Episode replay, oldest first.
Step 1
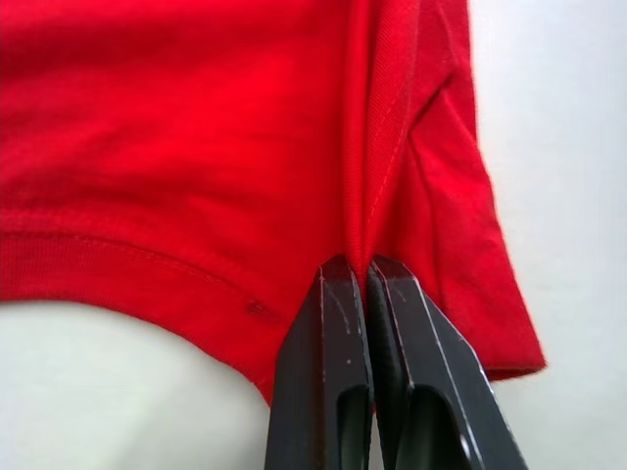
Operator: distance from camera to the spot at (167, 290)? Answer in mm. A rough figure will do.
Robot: 92 millimeters
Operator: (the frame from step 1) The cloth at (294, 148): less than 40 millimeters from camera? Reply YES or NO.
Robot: NO
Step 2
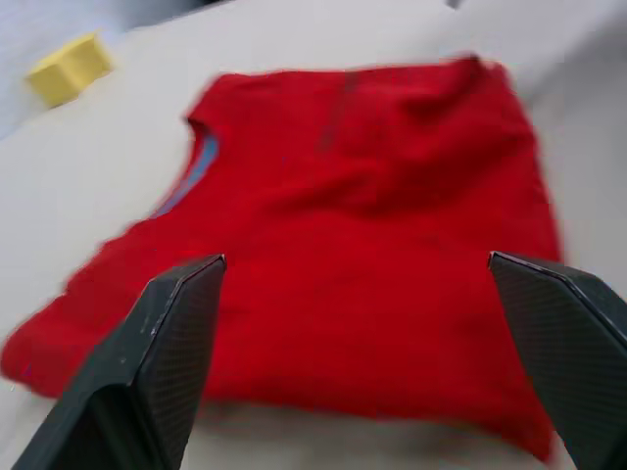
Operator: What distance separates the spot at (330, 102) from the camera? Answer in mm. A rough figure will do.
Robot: 262 millimeters
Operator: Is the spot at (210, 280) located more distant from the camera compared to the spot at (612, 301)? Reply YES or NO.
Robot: YES
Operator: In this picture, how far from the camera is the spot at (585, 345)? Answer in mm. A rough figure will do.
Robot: 65 millimeters
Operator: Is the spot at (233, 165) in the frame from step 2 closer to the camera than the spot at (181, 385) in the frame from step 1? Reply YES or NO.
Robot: NO
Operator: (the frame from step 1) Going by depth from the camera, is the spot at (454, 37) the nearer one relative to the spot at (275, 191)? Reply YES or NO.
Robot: NO
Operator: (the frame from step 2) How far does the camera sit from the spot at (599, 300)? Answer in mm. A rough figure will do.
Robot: 66 millimeters
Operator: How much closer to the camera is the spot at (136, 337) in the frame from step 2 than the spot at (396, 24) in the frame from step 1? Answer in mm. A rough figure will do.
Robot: 37 millimeters
